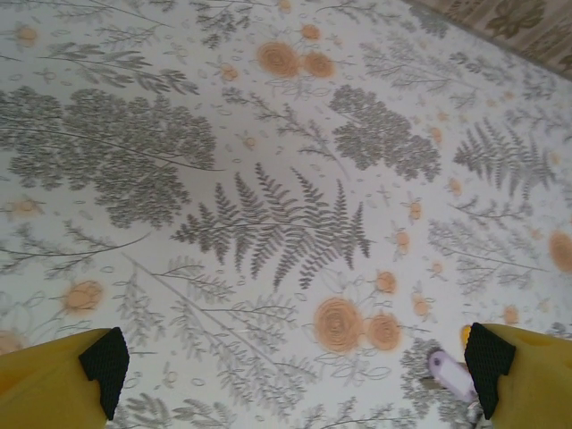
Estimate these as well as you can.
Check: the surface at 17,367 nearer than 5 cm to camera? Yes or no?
no

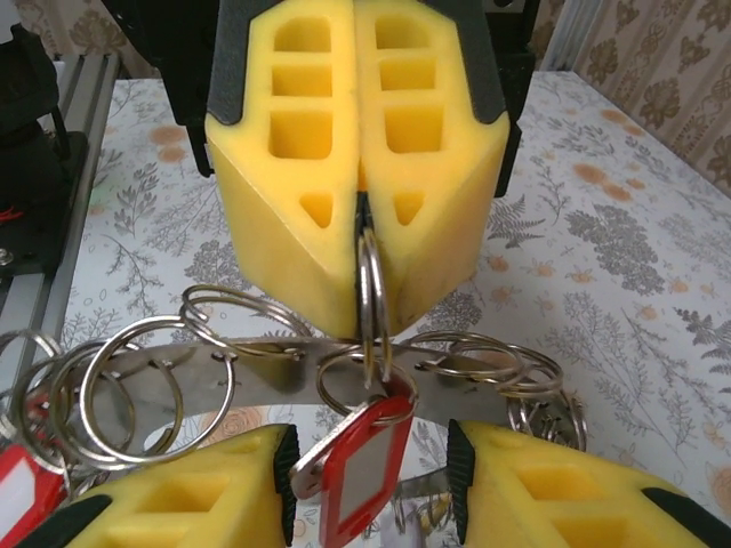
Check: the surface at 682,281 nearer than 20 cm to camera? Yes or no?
no

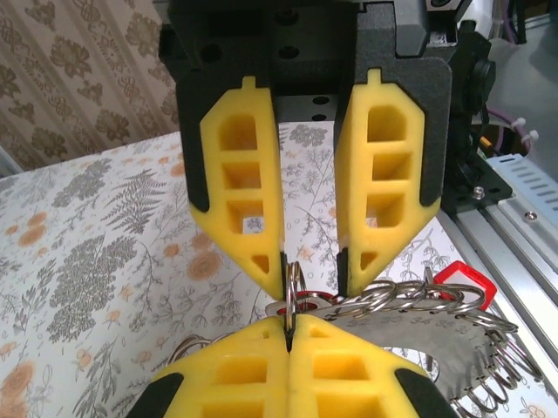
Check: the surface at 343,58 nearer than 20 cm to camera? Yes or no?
yes

